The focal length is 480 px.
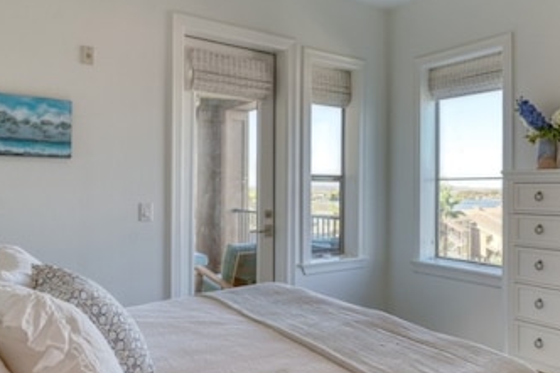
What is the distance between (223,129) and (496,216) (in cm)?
234

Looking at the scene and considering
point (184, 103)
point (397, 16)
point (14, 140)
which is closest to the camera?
point (14, 140)

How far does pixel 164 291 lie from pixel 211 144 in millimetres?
1497

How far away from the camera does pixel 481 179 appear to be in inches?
137

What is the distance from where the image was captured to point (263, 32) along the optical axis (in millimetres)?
3519

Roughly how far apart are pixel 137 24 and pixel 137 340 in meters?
2.23

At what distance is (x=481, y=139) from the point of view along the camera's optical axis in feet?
11.5

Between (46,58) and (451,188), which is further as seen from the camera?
(451,188)

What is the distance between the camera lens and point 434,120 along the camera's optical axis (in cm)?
389

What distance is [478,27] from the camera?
338 cm

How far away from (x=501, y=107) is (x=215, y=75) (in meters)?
2.04

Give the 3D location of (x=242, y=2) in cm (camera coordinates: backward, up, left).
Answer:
(-346, 128, 24)

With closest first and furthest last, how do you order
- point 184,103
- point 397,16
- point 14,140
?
point 14,140
point 184,103
point 397,16

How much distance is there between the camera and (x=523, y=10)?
121 inches

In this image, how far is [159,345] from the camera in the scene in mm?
1732

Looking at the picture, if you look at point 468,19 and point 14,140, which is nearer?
point 14,140

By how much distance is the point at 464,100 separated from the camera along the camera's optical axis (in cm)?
366

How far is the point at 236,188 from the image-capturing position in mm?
4178

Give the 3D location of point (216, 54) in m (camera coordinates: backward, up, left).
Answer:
(-3.44, 0.90, 0.41)

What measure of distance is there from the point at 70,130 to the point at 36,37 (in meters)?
0.51

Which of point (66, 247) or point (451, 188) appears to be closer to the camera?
point (66, 247)

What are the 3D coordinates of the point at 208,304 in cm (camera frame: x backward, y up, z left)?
(-224, -53, 30)

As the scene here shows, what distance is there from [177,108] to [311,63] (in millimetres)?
1144
